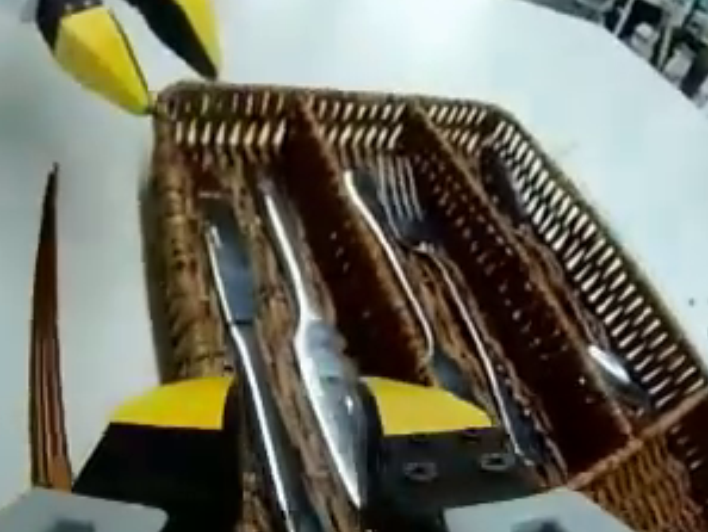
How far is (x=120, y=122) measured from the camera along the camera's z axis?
0.29 metres

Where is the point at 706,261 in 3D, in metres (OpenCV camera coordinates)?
(0.347, 0.015, 0.410)

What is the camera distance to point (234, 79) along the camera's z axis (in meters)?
0.36

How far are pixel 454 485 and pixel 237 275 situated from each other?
175mm

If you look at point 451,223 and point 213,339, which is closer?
point 213,339

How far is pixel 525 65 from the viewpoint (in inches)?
23.57

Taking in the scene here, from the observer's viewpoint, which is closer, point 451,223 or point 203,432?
point 203,432

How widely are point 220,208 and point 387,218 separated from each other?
0.10 m

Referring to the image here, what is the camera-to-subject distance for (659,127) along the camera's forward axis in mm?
633

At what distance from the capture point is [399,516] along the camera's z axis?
0.07 metres

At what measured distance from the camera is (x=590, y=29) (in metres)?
0.94

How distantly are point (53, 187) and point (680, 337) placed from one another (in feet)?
1.17

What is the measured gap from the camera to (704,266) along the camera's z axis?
40.2 cm

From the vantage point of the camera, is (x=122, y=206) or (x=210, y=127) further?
(x=210, y=127)

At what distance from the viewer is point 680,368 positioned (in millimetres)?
241

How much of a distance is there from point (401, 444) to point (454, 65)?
1.644ft

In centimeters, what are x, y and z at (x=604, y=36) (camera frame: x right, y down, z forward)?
(57.7, -47.4, 94.6)

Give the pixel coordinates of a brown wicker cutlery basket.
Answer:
(685, 464)
